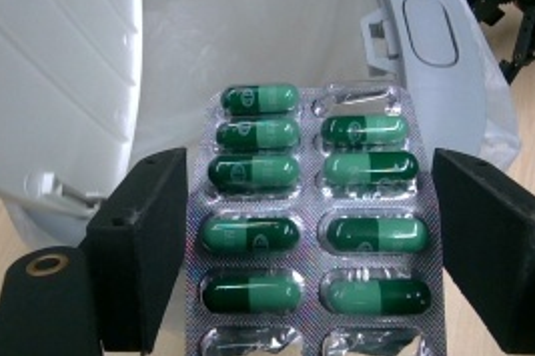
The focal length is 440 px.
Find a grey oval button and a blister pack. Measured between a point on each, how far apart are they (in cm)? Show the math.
Grey oval button: pixel (427, 25), depth ≈ 19.4 cm
Blister pack: pixel (315, 295), depth ≈ 8.2 cm
Offset in the image plane ≈ 10.4 cm
Depth offset = 19.4 − 8.2 = 11.2 cm
Total distance = √(offset in the image plane² + depth offset²) = √(10.4² + 11.2²) = 15.3 cm
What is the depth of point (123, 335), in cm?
7.0
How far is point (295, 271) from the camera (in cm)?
8.3
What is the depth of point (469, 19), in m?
0.209
